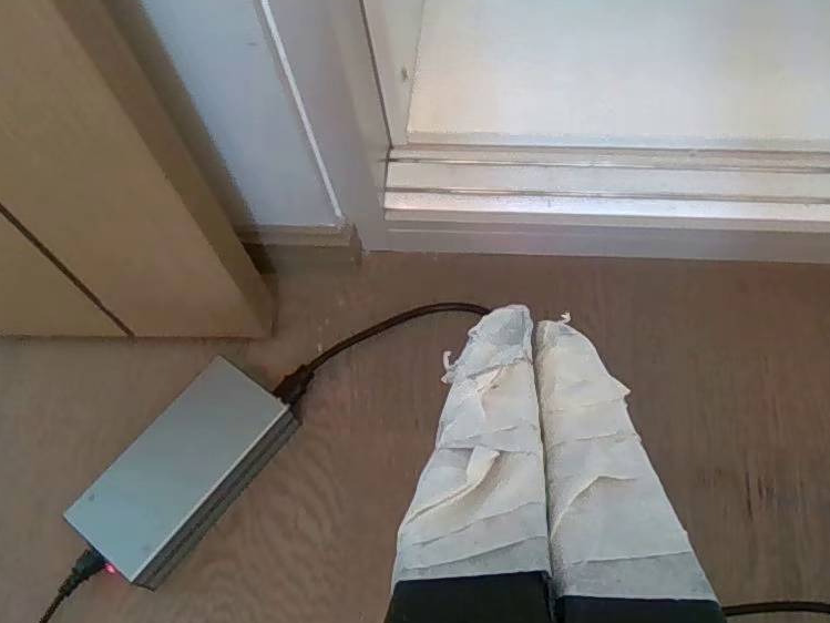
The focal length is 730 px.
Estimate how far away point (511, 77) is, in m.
0.861
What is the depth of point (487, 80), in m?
0.861
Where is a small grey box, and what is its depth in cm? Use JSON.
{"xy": [168, 486], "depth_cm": 68.4}
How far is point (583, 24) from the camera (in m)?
0.890
